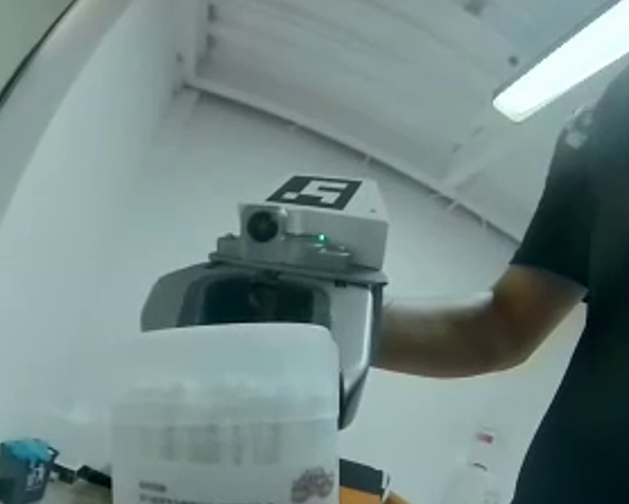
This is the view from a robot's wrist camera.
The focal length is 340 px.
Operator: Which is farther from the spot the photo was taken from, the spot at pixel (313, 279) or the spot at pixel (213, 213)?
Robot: The spot at pixel (213, 213)
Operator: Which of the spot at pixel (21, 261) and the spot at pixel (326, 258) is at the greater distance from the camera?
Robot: The spot at pixel (21, 261)
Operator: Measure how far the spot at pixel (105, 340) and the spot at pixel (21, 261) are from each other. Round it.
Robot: 0.9 m
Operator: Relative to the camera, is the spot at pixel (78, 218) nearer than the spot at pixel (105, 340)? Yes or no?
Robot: Yes
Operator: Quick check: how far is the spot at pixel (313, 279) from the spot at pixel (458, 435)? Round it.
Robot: 2.8 m
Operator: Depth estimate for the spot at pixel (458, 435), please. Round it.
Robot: 2.3 m
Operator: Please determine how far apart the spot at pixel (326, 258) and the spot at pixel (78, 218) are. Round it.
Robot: 1.6 m
